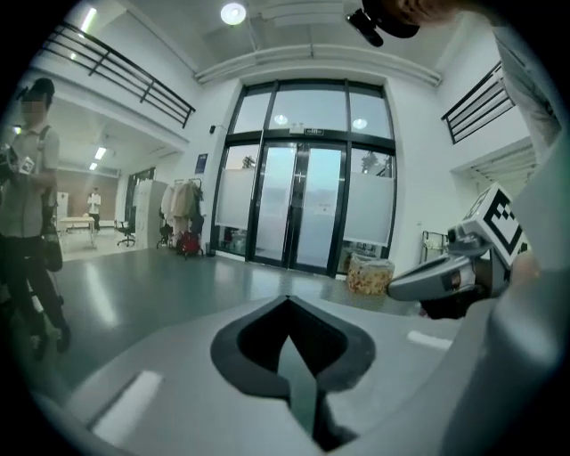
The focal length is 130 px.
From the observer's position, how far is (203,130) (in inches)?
90.39

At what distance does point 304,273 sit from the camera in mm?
2240

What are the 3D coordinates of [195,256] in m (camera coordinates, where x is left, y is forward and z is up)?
(1.716, 2.218, -0.529)

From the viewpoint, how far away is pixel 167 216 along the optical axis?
6.790 feet

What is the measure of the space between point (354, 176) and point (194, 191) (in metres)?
2.786

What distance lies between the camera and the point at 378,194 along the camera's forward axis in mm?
1977

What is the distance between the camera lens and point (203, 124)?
90.54 inches

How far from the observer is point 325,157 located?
2120 mm

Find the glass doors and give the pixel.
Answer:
(303,205)

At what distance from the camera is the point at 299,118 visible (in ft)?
7.177

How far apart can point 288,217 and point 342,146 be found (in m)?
1.603

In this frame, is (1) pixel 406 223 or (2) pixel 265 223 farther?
(2) pixel 265 223

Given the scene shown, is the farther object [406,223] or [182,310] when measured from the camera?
[406,223]

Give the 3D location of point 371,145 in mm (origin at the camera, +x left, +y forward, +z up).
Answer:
(-1500, 1897, 1470)

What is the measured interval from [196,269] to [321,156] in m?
2.763

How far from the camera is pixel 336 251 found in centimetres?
211.3

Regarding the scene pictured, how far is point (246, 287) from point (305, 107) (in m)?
3.386

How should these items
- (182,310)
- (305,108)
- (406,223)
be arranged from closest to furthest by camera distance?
(182,310) → (406,223) → (305,108)
